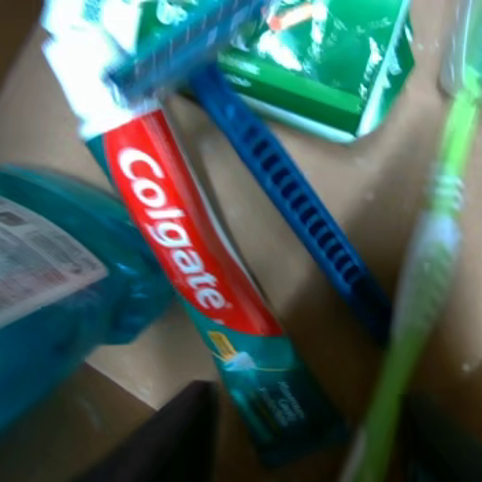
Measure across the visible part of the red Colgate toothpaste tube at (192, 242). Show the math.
Physical span ≈ 12.9 cm
Opposite edges: (78, 34), (307, 450)
Apparent span = √((307 - 78)² + (450 - 34)²) = 475 px
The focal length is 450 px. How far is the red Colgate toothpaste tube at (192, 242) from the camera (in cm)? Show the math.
Depth = focal length · physical span / apparent span = 450 · 12.9 / 475 = 12.2 cm
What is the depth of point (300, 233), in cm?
13.3
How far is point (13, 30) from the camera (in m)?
0.129
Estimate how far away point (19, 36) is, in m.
0.133
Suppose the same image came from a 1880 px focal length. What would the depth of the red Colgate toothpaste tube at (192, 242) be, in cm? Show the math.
Depth = focal length · physical span / apparent span = 1880 · 12.9 / 475 = 51.1 cm
